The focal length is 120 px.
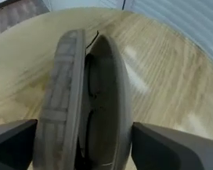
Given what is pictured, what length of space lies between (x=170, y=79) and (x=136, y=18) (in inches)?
7.00

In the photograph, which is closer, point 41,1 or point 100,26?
point 100,26

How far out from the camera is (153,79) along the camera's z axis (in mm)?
196

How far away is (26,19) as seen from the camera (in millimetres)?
1291

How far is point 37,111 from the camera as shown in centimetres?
14.5

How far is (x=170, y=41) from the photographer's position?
0.806 feet

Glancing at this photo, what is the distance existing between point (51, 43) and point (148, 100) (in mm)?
195

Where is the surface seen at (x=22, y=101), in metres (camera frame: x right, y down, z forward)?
(-0.120, 0.028, 0.145)

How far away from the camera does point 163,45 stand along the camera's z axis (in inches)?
9.31

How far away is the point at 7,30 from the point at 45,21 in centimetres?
9.9

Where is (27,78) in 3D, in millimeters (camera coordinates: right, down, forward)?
(-124, -7, 161)

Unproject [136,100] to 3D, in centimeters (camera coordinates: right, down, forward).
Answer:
(4.3, 2.3, 17.6)

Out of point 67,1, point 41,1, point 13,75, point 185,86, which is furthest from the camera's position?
point 41,1

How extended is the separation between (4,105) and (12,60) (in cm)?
8.7

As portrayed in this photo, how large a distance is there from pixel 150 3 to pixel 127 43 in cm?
21.8

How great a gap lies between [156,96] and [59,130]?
15.3 cm

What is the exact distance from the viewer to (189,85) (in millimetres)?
200

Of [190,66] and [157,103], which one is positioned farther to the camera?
[190,66]

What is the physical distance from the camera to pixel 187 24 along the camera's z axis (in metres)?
0.27

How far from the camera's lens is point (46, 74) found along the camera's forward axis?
17.0 centimetres

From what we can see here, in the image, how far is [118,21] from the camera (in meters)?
0.26

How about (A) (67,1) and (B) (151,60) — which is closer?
(B) (151,60)

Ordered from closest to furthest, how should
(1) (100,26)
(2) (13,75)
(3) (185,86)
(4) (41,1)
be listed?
1. (2) (13,75)
2. (3) (185,86)
3. (1) (100,26)
4. (4) (41,1)
